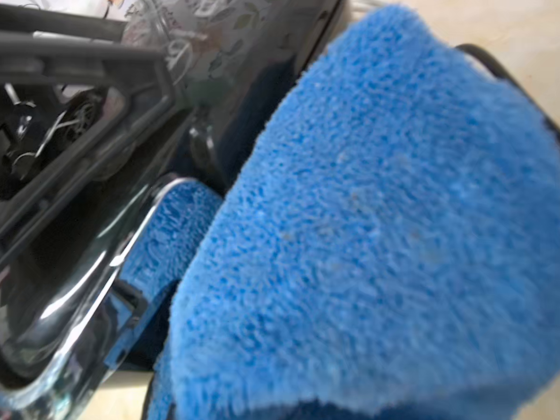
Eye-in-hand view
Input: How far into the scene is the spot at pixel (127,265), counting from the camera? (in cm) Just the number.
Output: 8.3
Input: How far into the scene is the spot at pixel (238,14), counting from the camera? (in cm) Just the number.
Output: 9.9
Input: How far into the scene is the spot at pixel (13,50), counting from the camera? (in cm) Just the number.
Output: 5.5
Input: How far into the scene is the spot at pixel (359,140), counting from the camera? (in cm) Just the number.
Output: 6.3
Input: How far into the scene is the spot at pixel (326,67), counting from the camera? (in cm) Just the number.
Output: 6.5
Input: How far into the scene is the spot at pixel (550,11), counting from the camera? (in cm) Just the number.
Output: 32.1
